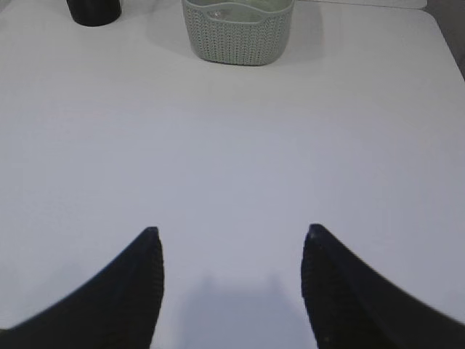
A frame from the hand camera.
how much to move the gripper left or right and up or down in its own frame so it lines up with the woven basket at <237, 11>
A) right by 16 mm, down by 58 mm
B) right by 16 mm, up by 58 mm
B
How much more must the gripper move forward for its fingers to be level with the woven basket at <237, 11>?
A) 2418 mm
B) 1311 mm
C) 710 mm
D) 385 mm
D
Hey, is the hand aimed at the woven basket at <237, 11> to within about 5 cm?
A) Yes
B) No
B
